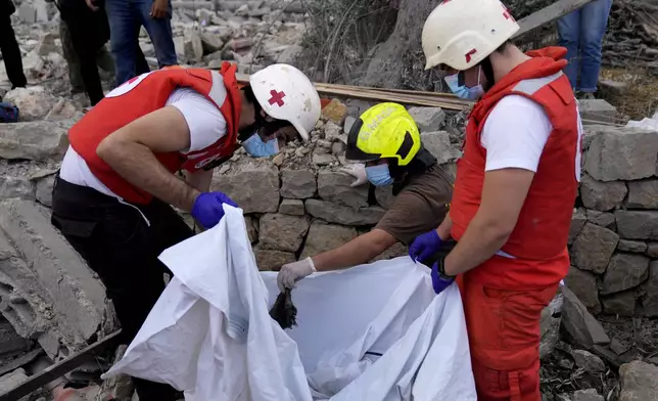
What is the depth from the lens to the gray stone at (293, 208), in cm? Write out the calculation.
Edges: (278, 208), (304, 209)
Actual span across the line of sight ≈ 17.2 cm
Span in the image = sqrt((304 - 278)^2 + (209 - 208)^2) = 26 px
Focal length ≈ 620 px
Depth = focal length * actual span / span in the image = 620 * 17.2 / 26 = 410.2 cm
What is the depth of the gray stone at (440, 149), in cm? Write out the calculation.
Edges: (426, 131), (453, 162)
Actual span across the line of sight ≈ 24.1 cm
Span in the image = sqrt((453 - 426)^2 + (162 - 131)^2) = 41 px
Depth = focal length * actual span / span in the image = 620 * 24.1 / 41 = 364.4 cm
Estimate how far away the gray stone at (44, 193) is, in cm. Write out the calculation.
Edges: (50, 175), (46, 206)
Actual span across the line of sight ≈ 21.6 cm
Span in the image = sqrt((50 - 46)^2 + (206 - 175)^2) = 31 px
Depth = focal length * actual span / span in the image = 620 * 21.6 / 31 = 432.0 cm
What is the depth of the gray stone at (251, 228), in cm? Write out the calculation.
Edges: (248, 215), (254, 244)
Actual span across the line of sight ≈ 19.6 cm
Span in the image = sqrt((254 - 248)^2 + (244 - 215)^2) = 30 px
Depth = focal length * actual span / span in the image = 620 * 19.6 / 30 = 405.1 cm
